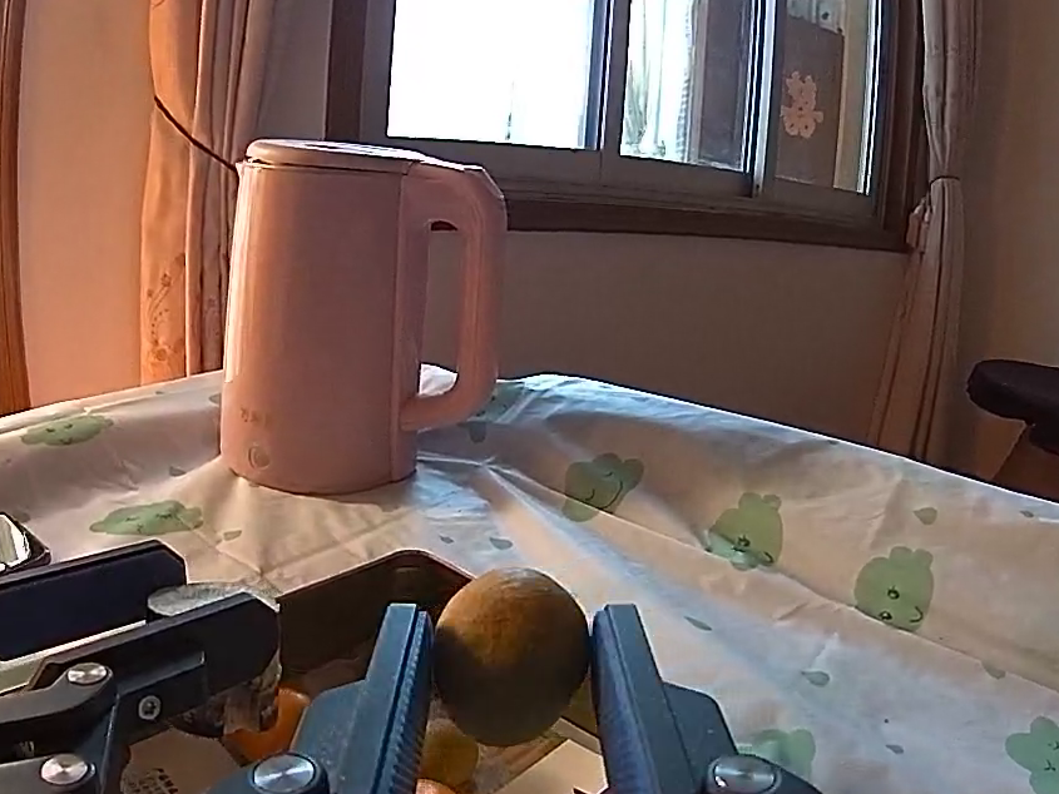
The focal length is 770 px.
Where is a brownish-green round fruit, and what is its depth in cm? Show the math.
Pixel: (511, 651)
Edges: (451, 718), (564, 591)
Size in the image = √((564 - 451)² + (718 - 591)²) = 170 px
True size ≈ 2.7 cm
Depth = focal length · true size / size in the image = 770 · 2.7 / 170 = 12.2 cm
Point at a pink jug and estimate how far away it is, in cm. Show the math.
Pixel: (323, 408)
Edges: (351, 490), (374, 148)
Size in the image = √((374 - 351)² + (490 - 148)²) = 343 px
True size ≈ 21.3 cm
Depth = focal length · true size / size in the image = 770 · 21.3 / 343 = 47.8 cm
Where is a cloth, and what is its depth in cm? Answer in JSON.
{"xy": [916, 635], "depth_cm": 35.7}
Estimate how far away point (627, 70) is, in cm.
147.4
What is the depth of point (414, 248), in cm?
46.1
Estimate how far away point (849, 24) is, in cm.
191.1
